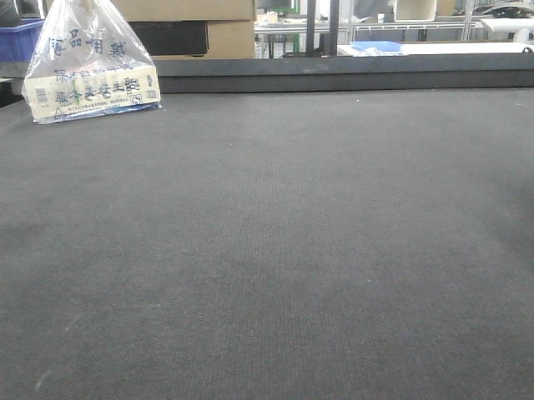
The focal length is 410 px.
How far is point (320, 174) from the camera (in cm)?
51.8
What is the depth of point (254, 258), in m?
0.343
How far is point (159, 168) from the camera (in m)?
0.540
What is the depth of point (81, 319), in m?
0.277
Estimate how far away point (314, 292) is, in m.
0.300
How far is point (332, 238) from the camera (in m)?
0.370
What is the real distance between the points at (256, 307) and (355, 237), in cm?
12.7
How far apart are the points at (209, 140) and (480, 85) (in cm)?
70.7
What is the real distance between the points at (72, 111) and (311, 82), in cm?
53.5
